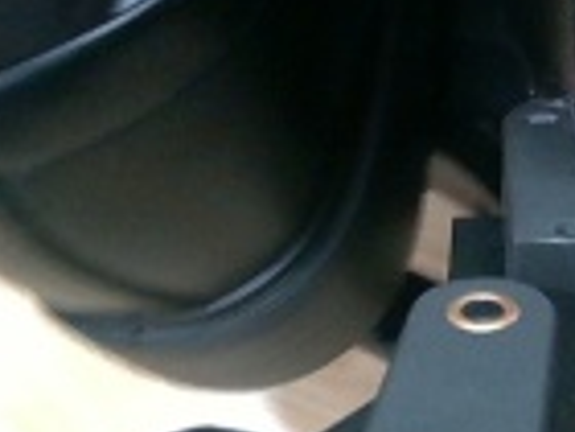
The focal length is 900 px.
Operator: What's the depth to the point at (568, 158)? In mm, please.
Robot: 89 mm or so.
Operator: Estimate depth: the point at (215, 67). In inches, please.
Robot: Depth: 5.5 in.
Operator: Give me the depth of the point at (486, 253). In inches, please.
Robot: I'd estimate 3.6 in.
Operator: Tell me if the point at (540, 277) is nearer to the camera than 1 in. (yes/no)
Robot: No.
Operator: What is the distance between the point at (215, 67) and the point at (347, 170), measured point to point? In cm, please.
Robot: I get 3.9 cm.
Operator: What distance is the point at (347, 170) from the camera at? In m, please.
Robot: Roughly 0.168 m.
